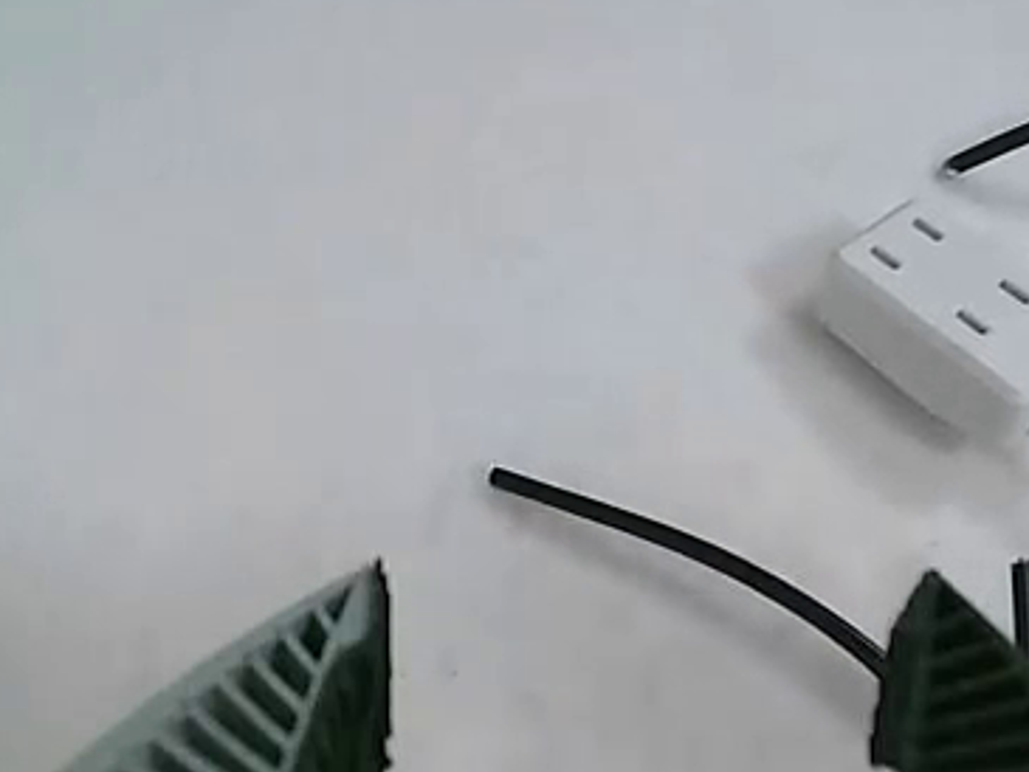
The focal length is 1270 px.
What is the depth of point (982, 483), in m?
0.250
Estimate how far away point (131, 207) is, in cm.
29.0
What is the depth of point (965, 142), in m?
0.297
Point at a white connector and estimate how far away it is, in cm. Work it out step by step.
Position in the image: (923, 297)
Edge pixels: (916, 398), (1020, 264)
Apparent size = sqrt((1020 - 916)^2 + (398 - 264)^2) = 170 px
Physical size ≈ 3.3 cm
Distance from the camera = focal length * physical size / apparent size = 1270 * 3.3 / 170 = 24.7 cm
